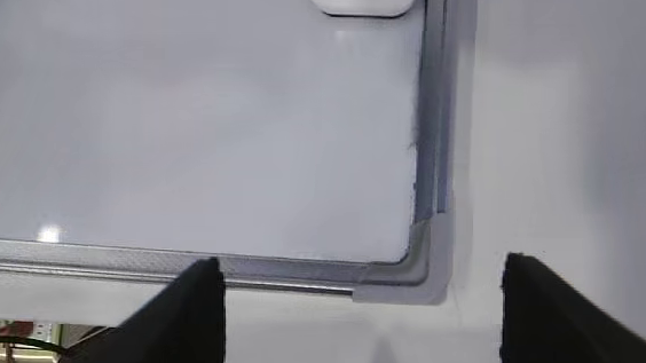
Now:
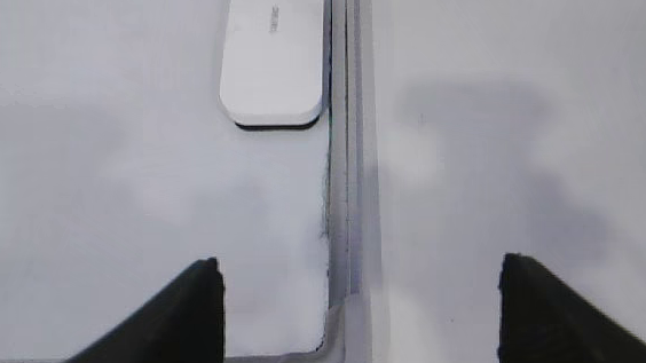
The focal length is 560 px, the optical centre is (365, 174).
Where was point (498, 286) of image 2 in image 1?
[586, 208]
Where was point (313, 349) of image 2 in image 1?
[398, 260]
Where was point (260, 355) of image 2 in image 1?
[349, 261]
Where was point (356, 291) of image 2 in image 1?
[442, 210]
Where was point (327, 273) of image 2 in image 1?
[413, 185]
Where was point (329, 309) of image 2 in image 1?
[414, 224]
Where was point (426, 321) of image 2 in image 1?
[508, 237]
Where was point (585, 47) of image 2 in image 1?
out of view
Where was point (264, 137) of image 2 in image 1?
[351, 26]
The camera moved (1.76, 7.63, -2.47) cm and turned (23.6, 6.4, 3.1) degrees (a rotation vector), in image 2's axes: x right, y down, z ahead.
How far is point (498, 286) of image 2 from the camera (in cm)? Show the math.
Match in image 1: (586, 208)
Lens distortion: small
With the camera's turn undone = (586, 208) rotated by (-23.6, -6.4, -3.1) degrees = (544, 442)
Disparity in y = 442 - 286 = 156 px
Pixels from centre = 442 - 174 = 268 px
Depth = (focal length × move down - pixels from centre × move ahead) / disparity = (560 × 7.63 - 268 × (-2.47)) / 156 = (4272.8 - (-661.96)) / 156 = 4934.76 / 156 = 31.6 cm
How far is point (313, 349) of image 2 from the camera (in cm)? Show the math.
Match in image 1: (398, 260)
Lens distortion: small
With the camera's turn undone = (398, 260) rotated by (-23.6, -6.4, -3.1) degrees = (347, 528)
Disparity in y = 528 - 349 = 179 px
Pixels from centre = 528 - 174 = 354 px
Depth = (focal length × move down - pixels from centre × move ahead) / disparity = (560 × 7.63 - 354 × (-2.47)) / 179 = (4272.8 - (-874.38)) / 179 = 5147.18 / 179 = 28.8 cm
